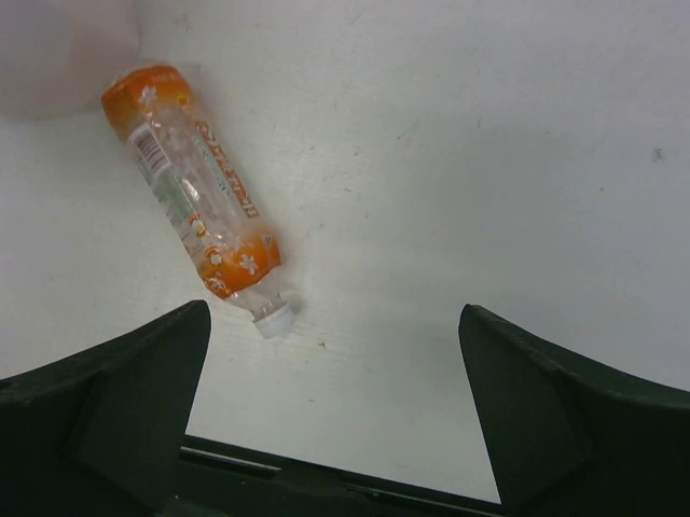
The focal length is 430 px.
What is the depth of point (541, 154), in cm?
33.9
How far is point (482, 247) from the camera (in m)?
0.35
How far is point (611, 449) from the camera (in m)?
0.06
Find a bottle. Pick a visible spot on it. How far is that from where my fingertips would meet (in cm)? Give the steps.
Where the fingertips would meet: pixel (334, 310), depth ≈ 14.9 cm
Bottle: pixel (194, 199), depth ≈ 29.8 cm
Ahead = object depth − fingertip depth = 29.8 − 14.9 = 14.9 cm
Right of the fingertips ≈ -10.1 cm
Down from the fingertips ≈ -5.9 cm
Straight-line distance = √(ahead² + right² + down²) = √(14.9² + (-10.1)² + (-5.9)²) = 18.9 cm
